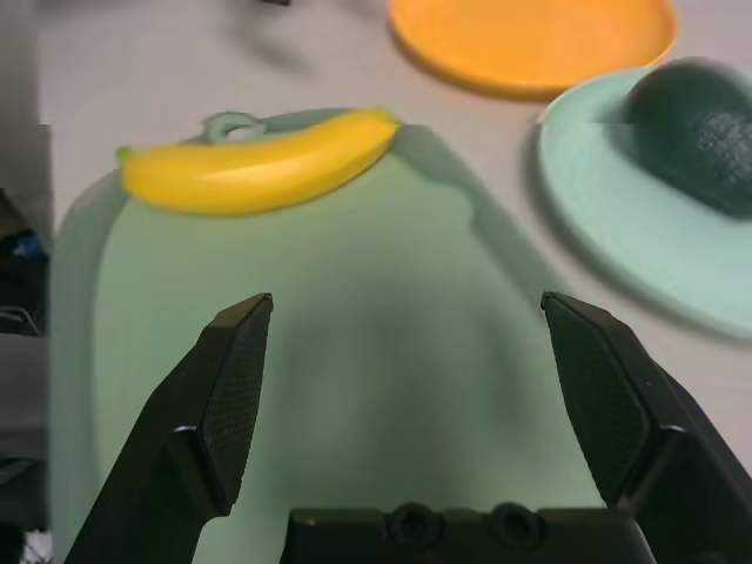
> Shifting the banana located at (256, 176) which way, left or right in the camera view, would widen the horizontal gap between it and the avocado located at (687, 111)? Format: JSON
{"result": "left"}
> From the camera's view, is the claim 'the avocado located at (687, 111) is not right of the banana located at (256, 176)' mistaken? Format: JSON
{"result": "yes"}
